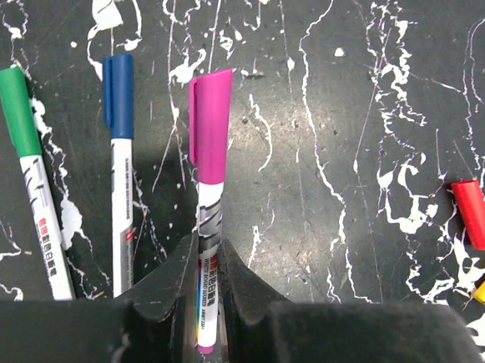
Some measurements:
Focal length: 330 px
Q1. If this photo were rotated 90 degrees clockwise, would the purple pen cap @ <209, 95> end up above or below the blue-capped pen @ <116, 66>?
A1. Below

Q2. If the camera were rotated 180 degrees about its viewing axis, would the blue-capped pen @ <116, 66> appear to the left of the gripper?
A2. No

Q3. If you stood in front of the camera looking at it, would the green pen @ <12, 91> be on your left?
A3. No

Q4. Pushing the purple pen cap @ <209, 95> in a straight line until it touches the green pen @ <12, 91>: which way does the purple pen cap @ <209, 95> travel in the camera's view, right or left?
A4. Left

